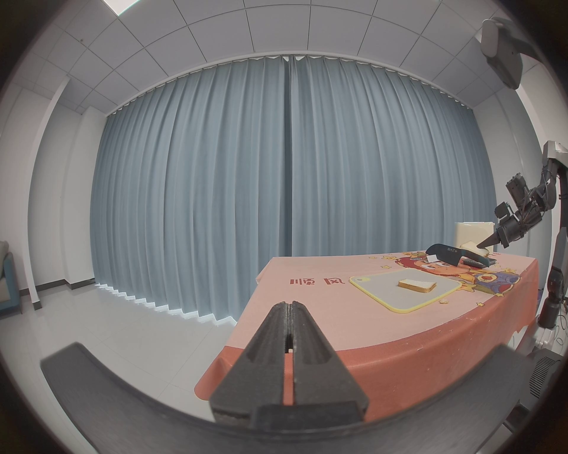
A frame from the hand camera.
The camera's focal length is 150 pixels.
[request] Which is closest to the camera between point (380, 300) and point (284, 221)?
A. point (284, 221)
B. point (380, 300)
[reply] B
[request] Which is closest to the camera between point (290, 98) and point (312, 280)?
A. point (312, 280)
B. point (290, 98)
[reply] A
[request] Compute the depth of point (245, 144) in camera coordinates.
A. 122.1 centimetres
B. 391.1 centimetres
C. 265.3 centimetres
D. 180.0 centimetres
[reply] A
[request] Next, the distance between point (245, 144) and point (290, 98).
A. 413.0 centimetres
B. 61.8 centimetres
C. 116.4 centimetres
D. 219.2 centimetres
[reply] B
